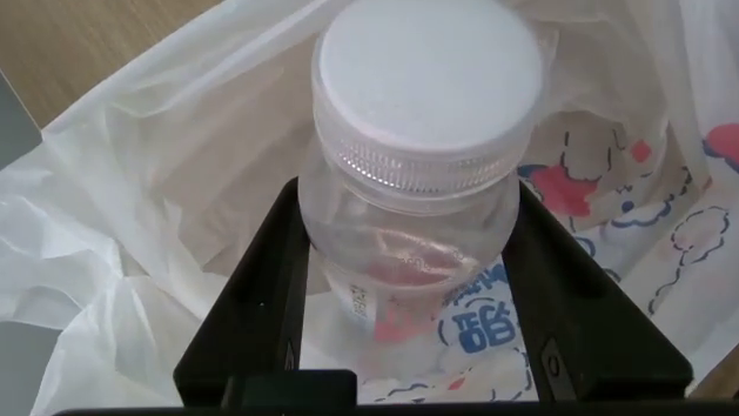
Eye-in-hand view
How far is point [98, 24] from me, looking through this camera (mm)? 273mm.
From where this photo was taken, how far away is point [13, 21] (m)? 0.275m.
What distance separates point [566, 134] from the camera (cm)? 28.2cm.
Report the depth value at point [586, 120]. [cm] 28.4cm.
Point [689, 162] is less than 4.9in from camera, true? No.
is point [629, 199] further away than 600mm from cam No.
